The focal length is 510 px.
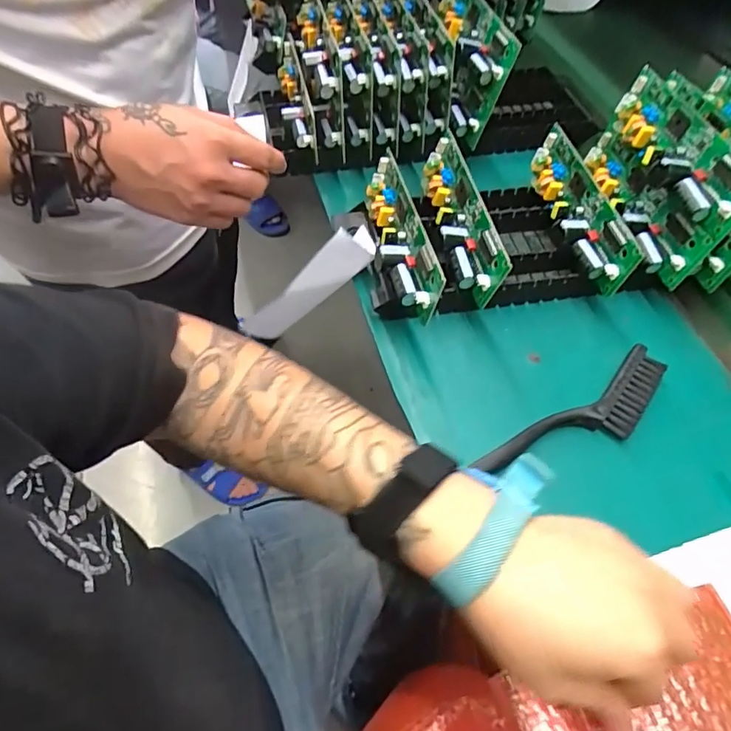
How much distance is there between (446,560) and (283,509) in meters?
0.331

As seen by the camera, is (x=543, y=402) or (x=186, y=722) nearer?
(x=186, y=722)

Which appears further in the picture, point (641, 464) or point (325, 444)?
point (641, 464)

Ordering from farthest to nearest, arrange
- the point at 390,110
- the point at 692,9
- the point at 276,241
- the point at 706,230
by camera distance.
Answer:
1. the point at 276,241
2. the point at 692,9
3. the point at 390,110
4. the point at 706,230

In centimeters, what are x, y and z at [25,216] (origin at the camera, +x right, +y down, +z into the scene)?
(-31.0, -13.5, 46.2)

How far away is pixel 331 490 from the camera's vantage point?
0.287 meters

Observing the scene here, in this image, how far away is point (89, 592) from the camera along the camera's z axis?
0.219 meters

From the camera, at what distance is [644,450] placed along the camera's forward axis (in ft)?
1.339

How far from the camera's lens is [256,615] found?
461 millimetres

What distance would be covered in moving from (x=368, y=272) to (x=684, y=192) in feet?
0.954

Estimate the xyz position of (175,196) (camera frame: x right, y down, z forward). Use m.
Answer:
(-0.139, -0.124, 0.370)

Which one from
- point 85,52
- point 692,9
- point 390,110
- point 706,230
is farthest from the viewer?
point 692,9

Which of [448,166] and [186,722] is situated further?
[448,166]

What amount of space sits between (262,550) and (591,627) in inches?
14.25

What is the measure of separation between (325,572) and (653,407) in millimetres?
352

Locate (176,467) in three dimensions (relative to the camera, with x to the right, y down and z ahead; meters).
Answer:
(-0.404, 0.217, 1.087)

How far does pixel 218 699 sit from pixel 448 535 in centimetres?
17.6

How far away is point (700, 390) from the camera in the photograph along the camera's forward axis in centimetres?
44.2

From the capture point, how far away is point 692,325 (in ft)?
1.623

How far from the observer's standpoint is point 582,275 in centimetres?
47.8

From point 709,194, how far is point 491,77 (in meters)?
0.253

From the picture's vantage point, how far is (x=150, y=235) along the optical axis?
52.5 cm

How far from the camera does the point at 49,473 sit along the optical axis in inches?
9.36
